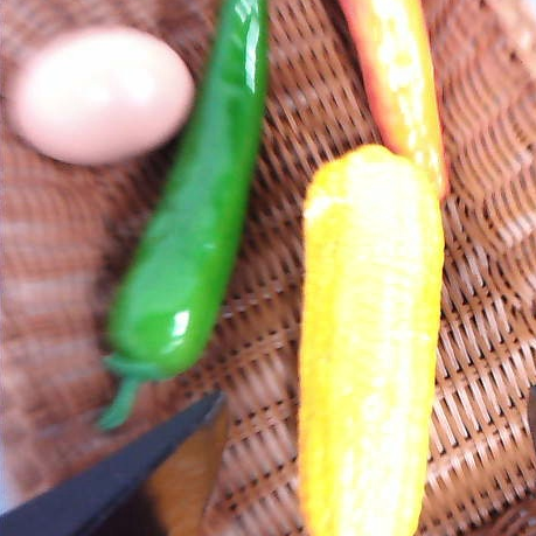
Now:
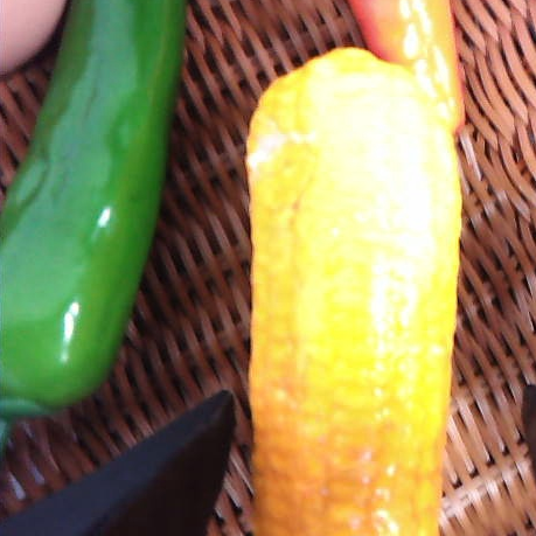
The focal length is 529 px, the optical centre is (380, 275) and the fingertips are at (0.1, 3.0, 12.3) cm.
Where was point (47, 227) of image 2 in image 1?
[174, 254]
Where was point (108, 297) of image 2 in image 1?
[208, 300]
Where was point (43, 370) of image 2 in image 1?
[165, 345]
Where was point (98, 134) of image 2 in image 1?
[207, 196]
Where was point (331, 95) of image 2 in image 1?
[360, 175]
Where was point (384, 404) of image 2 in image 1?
[391, 369]
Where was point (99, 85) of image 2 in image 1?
[208, 165]
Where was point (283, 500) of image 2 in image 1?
[322, 432]
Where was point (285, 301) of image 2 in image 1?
[327, 303]
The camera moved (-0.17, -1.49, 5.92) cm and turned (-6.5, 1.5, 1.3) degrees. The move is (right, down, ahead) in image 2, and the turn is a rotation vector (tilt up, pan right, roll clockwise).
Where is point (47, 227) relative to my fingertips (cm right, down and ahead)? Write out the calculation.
In image 1: (174, 254)
Lens distortion: small
Without the rotation = (174, 254) rotated by (6.5, -1.5, -1.3) degrees = (154, 198)
Shift in x = 154 - 47 = 107 px
Pixels from centre = 154 - 380 = -226 px
Depth = (focal length * move right - pixels from centre * move ahead) / shift = (529 * (-0.17) - (-226) * 5.92) / 107 = (-89.93 - (-1337.92)) / 107 = 1247.99 / 107 = 11.7 cm
Right of the camera = (x - centre x) * depth / focal length = (47 - 380) * 11.7 / 529 = -7.4 cm
Down from the camera = (y - centre y) * depth / focal length = (227 - 275) * 11.7 / 529 = -1.1 cm
From the fingertips = (right, down, depth) - fingertips = (-7.4, -1.1, 11.7) - (0.1, 3.0, 12.3) = (-7.5, -4.1, -0.6) cm
Between the fingers? no
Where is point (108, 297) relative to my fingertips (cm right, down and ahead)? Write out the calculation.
In image 1: (208, 300)
Lens distortion: small
Without the rotation = (208, 300) rotated by (6.5, -1.5, -1.3) degrees = (192, 244)
Shift in x = 192 - 108 = 84 px
Pixels from centre = 192 - 380 = -188 px
Depth = (focal length * move right - pixels from centre * move ahead) / shift = (529 * (-0.17) - (-188) * 5.92) / 84 = (-89.93 - (-1112.96)) / 84 = 1023.03 / 84 = 12.2 cm
Right of the camera = (x - centre x) * depth / focal length = (108 - 380) * 12.2 / 529 = -6.3 cm
Down from the camera = (y - centre y) * depth / focal length = (297 - 275) * 12.2 / 529 = 0.5 cm
From the fingertips = (right, down, depth) - fingertips = (-6.3, 0.5, 12.2) - (0.1, 3.0, 12.3) = (-6.4, -2.5, -0.1) cm
Between the fingers? no
